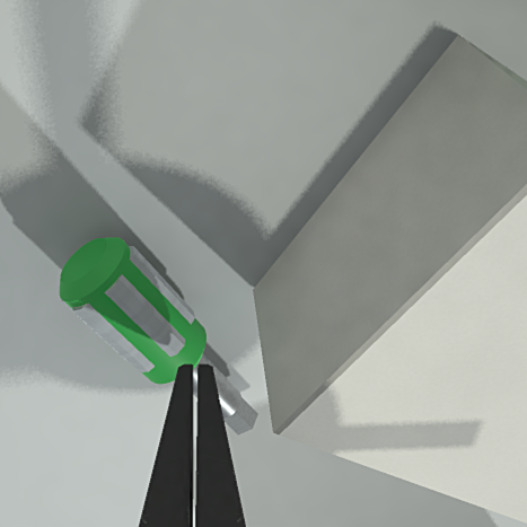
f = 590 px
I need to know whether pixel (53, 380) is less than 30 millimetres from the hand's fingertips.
No
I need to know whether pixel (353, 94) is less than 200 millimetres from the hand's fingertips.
Yes
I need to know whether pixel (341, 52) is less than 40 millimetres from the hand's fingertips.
No
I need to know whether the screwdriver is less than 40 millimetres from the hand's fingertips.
Yes
